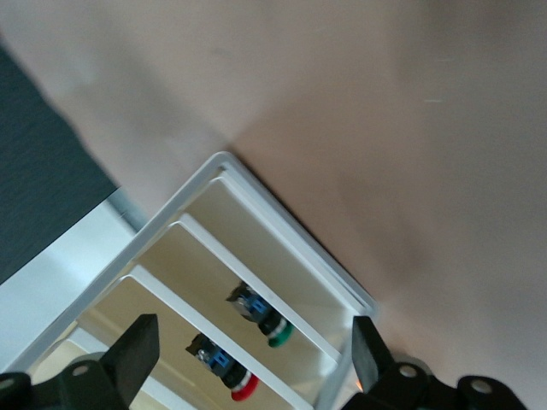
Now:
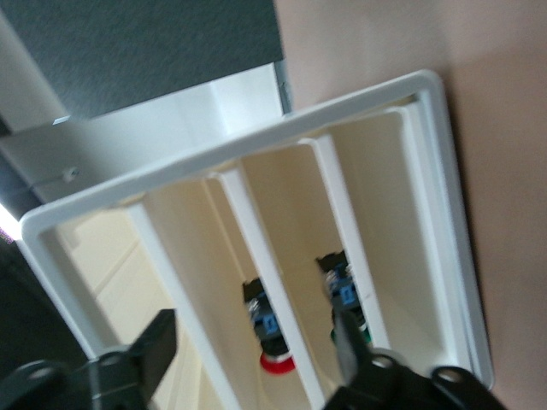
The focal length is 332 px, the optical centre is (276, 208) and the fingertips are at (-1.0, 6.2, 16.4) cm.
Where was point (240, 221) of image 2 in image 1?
[159, 298]
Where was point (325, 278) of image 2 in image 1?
[238, 305]
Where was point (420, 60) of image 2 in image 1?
[213, 147]
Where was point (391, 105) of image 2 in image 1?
[211, 178]
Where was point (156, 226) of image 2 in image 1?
[98, 339]
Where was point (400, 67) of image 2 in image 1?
[204, 156]
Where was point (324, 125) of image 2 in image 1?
[178, 208]
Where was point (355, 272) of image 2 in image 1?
[254, 287]
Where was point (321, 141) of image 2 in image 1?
[183, 218]
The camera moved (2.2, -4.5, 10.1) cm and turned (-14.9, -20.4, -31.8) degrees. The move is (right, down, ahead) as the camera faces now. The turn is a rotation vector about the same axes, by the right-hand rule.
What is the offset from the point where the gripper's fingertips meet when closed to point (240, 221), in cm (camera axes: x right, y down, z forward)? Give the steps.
Match in image 1: (159, 298)
Lens distortion: small
With the camera's turn undone = (159, 298) rotated by (14.9, 20.4, 31.8) degrees = (273, 172)
Parallax in y = 172 − 221 = -49 px
Pixels from centre = 172 − 208 = -36 px
Depth = (focal length × move down − pixels from centre × move ahead) / parallax = (332 × (-4.5) − (-36) × 10.1) / (-49) = (-1494 − (-363.6)) / (-49) = -1130.4 / (-49) = 23.1 cm
Right of the camera = (x − centre x) × depth / focal length = (240 − 276) × 23.1 / 332 = -2.5 cm
Down from the camera = (y − centre y) × depth / focal length = (221 − 208) × 23.1 / 332 = 0.9 cm
Offset = (right, down, depth) − fingertips = (-2.5, 0.9, 23.1) − (-1.0, 6.2, 16.4) = (-1.5, -5.3, 6.7) cm
Between the fingers? no
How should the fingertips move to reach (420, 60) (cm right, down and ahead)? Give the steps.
Match in image 1: (213, 147)
Lens distortion: small
With the camera's turn undone = (213, 147) rotated by (14.9, 20.4, 31.8) degrees = (399, 60)
Parallax in x = 399 − 420 = -21 px
Pixels from centre = 399 − 276 = 123 px
Depth = (focal length × move right − pixels from centre × move ahead) / parallax = (332 × 2.2 − 123 × 10.1) / (-21) = (730.4 − 1242.3) / (-21) = -511.9 / (-21) = 24.4 cm
Right of the camera ≈ 10.7 cm
Down from the camera ≈ -11.0 cm
Offset = (right, down, depth) − fingertips = (10.7, -11.0, 24.4) − (-1.0, 6.2, 16.4) = (11.7, -17.2, 8.0) cm
Between the fingers? no
